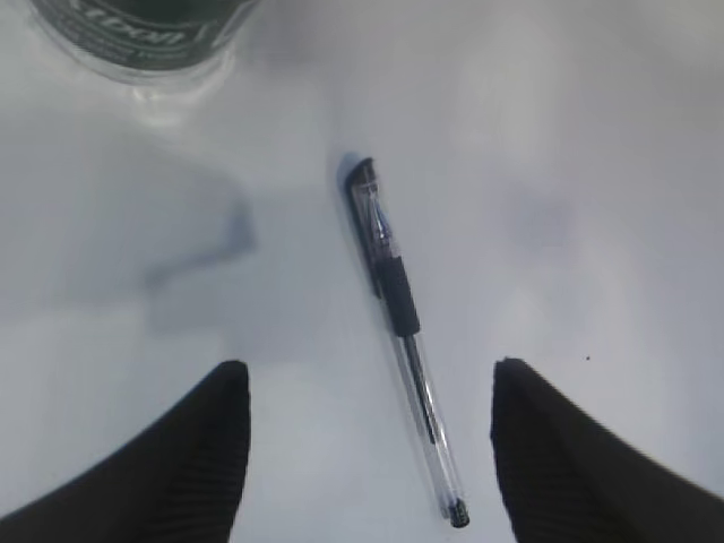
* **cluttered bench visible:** NO
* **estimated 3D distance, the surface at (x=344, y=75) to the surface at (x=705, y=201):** 21 cm
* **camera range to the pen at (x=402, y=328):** 21 cm
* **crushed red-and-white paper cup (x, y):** Not in the image
